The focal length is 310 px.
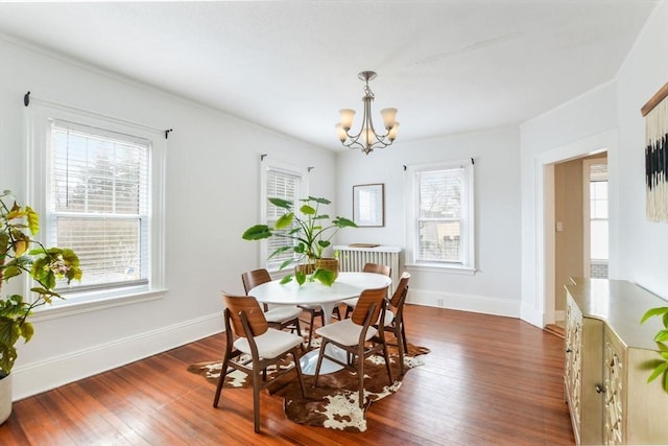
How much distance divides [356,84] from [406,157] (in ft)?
7.89

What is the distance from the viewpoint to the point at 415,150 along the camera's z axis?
505 cm

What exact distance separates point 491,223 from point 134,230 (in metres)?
4.39

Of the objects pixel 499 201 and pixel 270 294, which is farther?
pixel 499 201

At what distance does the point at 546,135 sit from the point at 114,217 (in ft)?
15.5

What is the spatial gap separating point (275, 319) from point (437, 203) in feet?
10.5

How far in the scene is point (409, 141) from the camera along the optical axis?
5059 millimetres

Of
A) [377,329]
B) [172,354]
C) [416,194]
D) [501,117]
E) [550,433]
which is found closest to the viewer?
[550,433]

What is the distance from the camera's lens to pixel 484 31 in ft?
7.00

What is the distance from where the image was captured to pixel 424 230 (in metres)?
5.01

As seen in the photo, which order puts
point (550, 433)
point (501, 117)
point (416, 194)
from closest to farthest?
point (550, 433) → point (501, 117) → point (416, 194)

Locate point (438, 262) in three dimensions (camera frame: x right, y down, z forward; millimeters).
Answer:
(1634, 618, 4887)

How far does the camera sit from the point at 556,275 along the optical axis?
4051 millimetres

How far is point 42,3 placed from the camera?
1.90 meters

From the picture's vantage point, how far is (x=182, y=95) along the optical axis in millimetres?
3275

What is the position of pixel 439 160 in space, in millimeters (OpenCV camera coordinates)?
(1633, -965, 4836)

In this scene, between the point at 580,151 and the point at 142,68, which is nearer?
the point at 142,68

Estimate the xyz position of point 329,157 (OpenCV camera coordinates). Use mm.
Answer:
(-85, -1189, 5672)

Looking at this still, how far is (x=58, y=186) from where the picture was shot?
8.18 ft

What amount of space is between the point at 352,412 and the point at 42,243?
8.50 ft

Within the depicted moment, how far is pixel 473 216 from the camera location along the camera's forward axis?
4.56 m

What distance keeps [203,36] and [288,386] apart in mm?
2665
